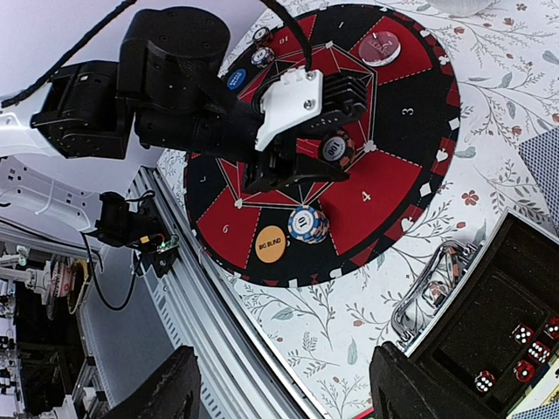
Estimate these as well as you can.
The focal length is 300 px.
Q: Relative to the hand, does the orange disc seen at <271, 243> fall on the left or right?
Options: left | right
A: left
Q: Would moving the gripper 20cm in its pointing direction leave it still before the orange disc seen at <271, 243>?
Options: Yes | No
A: Yes
